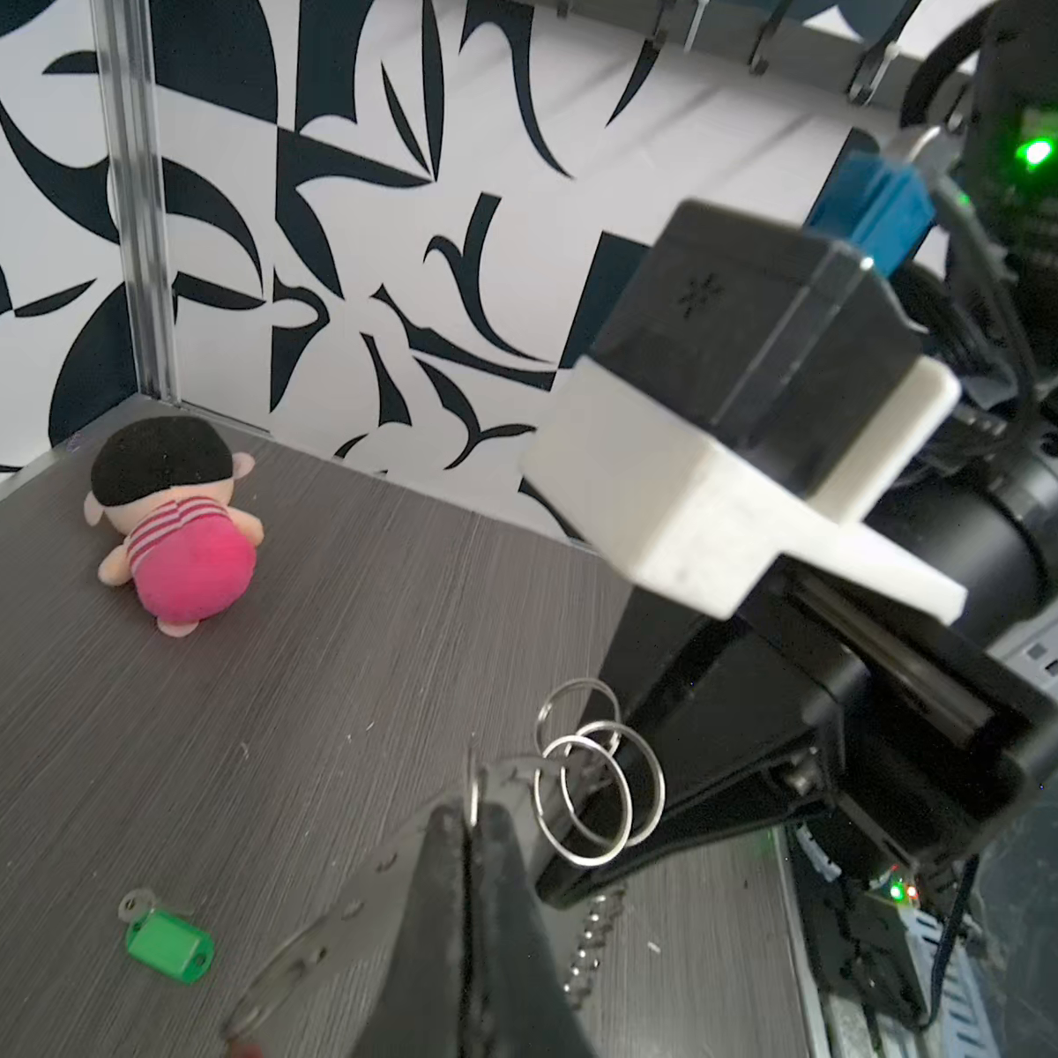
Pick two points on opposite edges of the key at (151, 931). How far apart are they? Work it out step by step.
Actual size ≈ 6.1 cm
Edges: (120, 908), (206, 972)
Size in the image = √((206 - 120)² + (972 - 908)²) = 107 px
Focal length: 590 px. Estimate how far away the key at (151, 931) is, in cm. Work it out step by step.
Depth = focal length · actual size / size in the image = 590 · 6.1 / 107 = 33.6 cm
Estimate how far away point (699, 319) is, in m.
0.077
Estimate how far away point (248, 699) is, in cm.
44.9
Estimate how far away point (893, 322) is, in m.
0.073
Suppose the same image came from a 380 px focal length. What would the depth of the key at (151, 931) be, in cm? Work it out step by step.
Depth = focal length · actual size / size in the image = 380 · 6.1 / 107 = 21.7 cm
